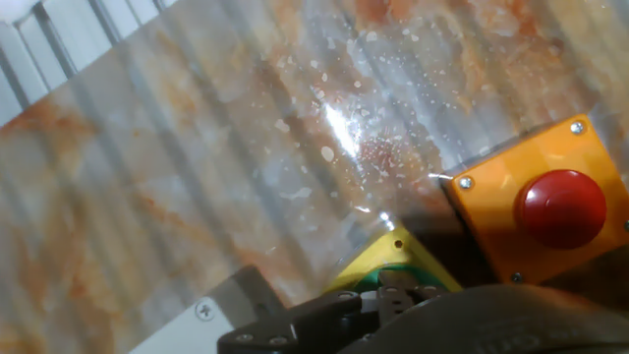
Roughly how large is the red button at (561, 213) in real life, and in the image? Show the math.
True size ≈ 3.8 cm
Opposite edges: (561, 170), (561, 248)
Size in the image = 248 - 170 = 78 px
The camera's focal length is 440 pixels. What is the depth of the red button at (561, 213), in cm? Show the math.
Depth = focal length * true size / size in the image = 440 * 3.8 / 78 = 21.4 cm
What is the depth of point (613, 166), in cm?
23.5
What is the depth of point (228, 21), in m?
0.328
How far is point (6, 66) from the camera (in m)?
0.355
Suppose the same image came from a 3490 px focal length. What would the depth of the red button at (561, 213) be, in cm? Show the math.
Depth = focal length * true size / size in the image = 3490 * 3.8 / 78 = 170.0 cm
